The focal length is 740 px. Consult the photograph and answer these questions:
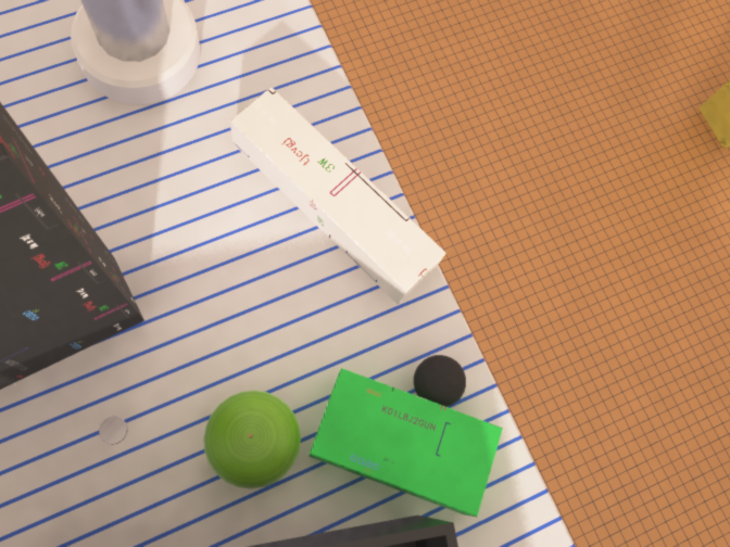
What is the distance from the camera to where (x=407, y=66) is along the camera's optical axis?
156.3 cm

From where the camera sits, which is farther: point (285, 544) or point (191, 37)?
point (191, 37)

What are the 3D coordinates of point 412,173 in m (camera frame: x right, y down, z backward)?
(0.095, -0.203, -1.496)

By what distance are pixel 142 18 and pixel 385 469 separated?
14.76 inches

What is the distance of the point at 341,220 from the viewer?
0.56 meters

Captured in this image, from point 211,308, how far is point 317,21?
0.912 ft

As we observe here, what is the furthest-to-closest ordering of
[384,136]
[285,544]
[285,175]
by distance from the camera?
[384,136] → [285,175] → [285,544]

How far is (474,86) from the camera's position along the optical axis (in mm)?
1567

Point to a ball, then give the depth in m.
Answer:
(440, 380), 0.540 m

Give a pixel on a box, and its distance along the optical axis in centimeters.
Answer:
[406,443], 52.5 centimeters

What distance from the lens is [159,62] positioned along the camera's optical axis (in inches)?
23.32

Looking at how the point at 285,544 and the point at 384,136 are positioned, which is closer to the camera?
the point at 285,544

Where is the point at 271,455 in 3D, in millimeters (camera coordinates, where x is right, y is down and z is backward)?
(-63, 122, -494)

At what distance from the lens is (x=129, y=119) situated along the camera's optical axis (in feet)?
2.01

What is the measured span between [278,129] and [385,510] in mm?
303

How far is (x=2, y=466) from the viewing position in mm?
528

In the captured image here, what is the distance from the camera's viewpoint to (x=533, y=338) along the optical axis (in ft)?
4.68

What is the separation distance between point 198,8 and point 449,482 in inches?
17.86

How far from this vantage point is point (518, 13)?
1.63 m

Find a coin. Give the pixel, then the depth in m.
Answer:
(113, 430), 0.541 m
